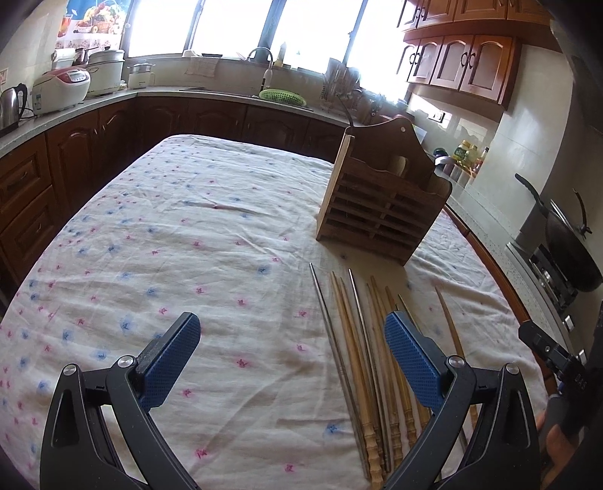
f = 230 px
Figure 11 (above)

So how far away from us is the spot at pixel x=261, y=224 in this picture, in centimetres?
29.6 cm
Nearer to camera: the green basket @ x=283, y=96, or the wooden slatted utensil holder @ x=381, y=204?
the wooden slatted utensil holder
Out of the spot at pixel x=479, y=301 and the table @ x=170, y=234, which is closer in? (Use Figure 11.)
the table @ x=170, y=234
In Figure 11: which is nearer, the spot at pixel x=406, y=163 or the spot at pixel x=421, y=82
the spot at pixel x=406, y=163
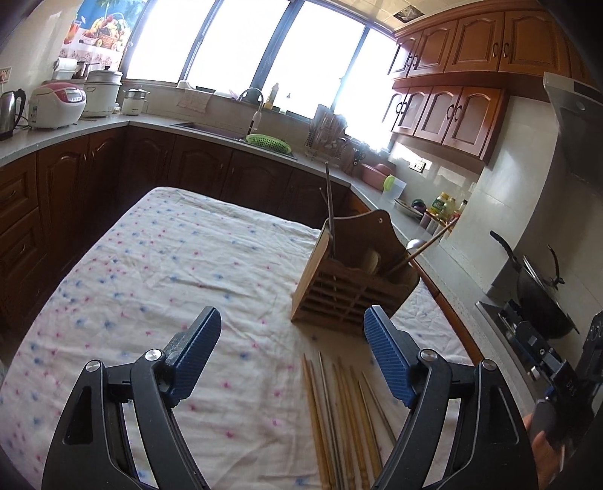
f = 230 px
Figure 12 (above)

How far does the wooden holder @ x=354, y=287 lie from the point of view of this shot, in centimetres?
29.2 cm
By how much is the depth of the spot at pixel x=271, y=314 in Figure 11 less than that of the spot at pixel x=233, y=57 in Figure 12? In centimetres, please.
122.4 cm
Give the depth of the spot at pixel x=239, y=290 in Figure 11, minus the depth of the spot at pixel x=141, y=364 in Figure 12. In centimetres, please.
14.6 cm
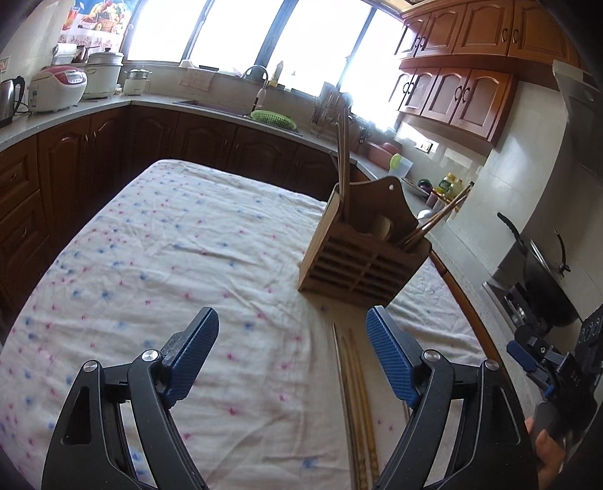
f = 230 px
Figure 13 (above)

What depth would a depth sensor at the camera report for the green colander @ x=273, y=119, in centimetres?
120.9 cm
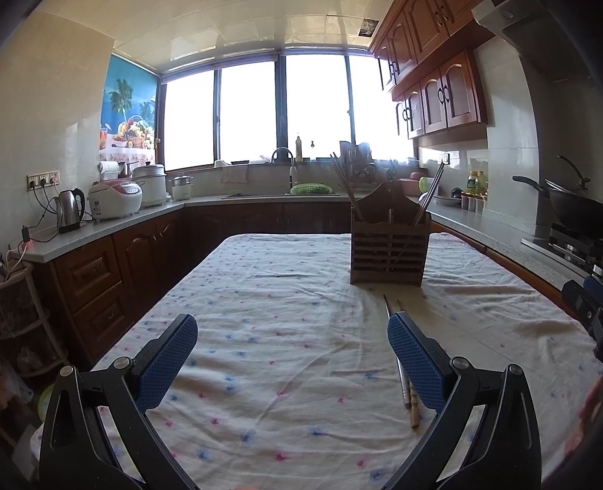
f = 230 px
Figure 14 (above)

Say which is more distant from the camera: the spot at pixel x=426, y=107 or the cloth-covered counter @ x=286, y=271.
the spot at pixel x=426, y=107
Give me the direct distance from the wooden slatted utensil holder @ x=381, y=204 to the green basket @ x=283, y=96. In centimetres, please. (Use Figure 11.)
121.1 cm
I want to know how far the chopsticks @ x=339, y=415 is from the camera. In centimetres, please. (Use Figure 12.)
21.4 cm
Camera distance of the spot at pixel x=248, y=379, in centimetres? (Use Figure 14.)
20.7 cm
